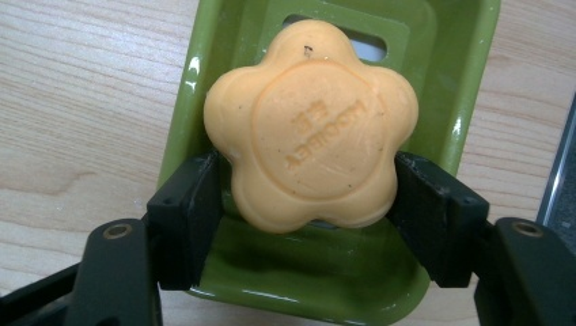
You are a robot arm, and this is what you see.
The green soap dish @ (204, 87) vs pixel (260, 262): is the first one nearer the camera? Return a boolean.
true

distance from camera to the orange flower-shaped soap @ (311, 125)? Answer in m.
Close to 0.071 m.

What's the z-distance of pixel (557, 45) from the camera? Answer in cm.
Looks like 13.4 cm.

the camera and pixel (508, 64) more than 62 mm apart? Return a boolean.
true

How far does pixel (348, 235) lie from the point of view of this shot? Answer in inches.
Looks like 4.2 in.

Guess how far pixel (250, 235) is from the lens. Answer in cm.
Close to 10.3 cm.

